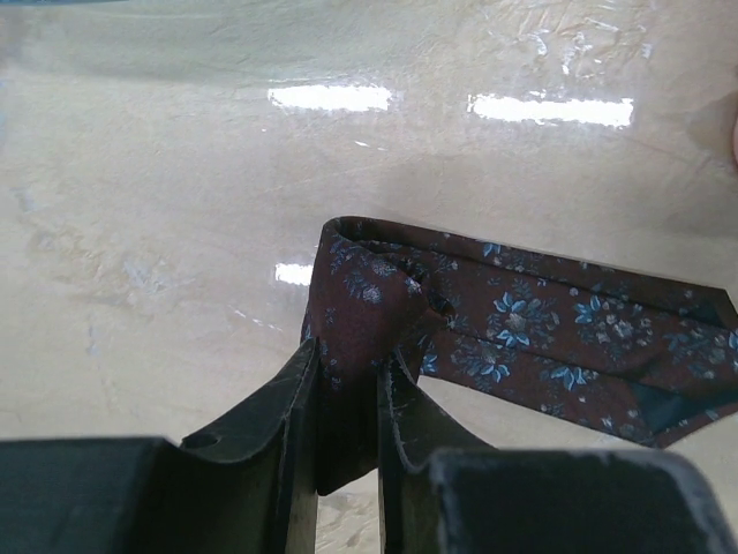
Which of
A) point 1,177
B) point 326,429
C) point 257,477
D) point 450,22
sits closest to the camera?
point 257,477

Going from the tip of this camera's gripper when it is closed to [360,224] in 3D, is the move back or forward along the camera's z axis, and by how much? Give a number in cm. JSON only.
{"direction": "forward", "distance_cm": 4.6}

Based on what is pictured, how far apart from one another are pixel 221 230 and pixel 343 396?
137mm

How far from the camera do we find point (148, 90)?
8.31 inches

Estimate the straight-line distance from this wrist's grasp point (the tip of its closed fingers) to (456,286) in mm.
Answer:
73

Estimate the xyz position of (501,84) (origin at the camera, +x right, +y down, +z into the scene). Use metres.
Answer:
(0.052, -0.082, 0.187)

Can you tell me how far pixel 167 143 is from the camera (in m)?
0.216

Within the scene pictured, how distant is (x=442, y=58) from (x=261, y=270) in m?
0.128

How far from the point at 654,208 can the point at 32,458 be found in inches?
8.53

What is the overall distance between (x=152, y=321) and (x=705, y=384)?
10.58 inches

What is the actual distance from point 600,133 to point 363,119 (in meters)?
0.100

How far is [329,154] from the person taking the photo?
20.5 centimetres

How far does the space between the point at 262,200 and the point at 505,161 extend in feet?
0.373

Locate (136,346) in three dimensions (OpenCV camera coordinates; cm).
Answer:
(-13.4, 3.7, 24.9)

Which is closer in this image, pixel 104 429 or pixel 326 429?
pixel 326 429

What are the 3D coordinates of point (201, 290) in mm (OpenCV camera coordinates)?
(-91, 5, 233)

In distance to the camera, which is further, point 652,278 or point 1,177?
point 1,177

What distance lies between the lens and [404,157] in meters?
0.200

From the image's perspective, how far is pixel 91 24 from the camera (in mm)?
207

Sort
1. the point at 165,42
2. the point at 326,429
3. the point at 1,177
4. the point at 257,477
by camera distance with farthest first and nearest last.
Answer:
the point at 1,177
the point at 165,42
the point at 326,429
the point at 257,477

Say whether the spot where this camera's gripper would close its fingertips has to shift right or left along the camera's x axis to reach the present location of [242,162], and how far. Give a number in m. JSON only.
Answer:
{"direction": "left", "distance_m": 0.055}

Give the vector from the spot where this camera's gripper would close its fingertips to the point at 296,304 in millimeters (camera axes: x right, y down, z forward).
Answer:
(-32, -13, 79)

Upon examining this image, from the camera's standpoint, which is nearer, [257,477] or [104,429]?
[257,477]

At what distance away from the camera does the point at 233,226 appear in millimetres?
222

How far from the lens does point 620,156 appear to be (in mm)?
186

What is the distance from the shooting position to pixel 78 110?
0.219 m

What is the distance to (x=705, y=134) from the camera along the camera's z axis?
0.179 meters
